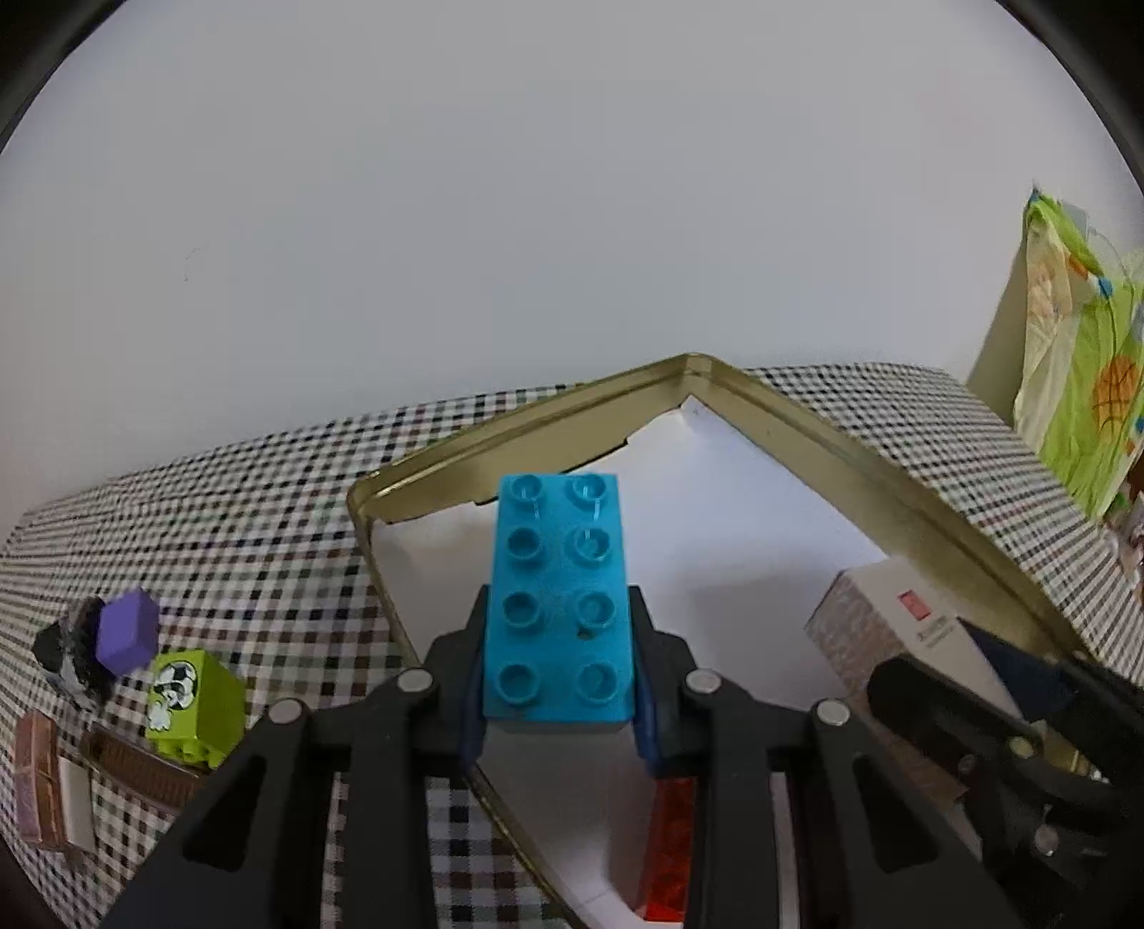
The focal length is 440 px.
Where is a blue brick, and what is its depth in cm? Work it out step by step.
Position in the image: (558, 630)
Opposite edges: (489, 598), (627, 598)
Apparent size = 627 − 489 = 138 px
Physical size ≈ 2.9 cm
Distance from the camera = focal length × physical size ÷ apparent size = 440 × 2.9 ÷ 138 = 9.2 cm
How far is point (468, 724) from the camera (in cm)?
7.0
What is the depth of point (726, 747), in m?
0.06
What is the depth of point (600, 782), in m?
0.11
